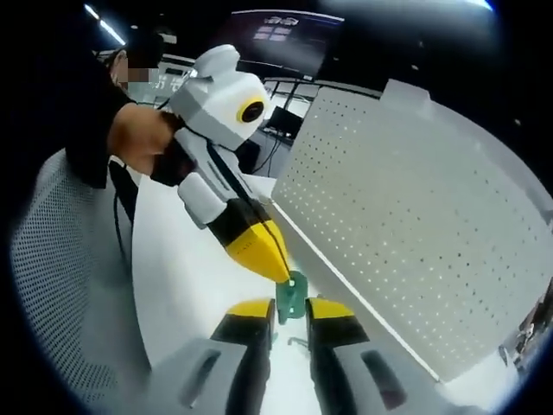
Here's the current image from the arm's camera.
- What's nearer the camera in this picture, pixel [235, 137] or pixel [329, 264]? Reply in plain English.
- Looks like pixel [235, 137].
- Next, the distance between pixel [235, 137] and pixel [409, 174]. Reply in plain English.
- That's roughly 0.290 m.
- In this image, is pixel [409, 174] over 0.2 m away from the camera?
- yes
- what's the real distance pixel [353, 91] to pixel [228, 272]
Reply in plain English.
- Roughly 4.131 m in a straight line.
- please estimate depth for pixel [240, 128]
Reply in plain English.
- 0.139 m or so.
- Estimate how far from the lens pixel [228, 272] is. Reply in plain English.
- It's roughly 0.272 m from the lens.
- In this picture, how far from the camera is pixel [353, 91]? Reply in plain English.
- Somewhere near 3.065 m.
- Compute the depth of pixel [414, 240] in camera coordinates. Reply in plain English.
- Close to 0.261 m.
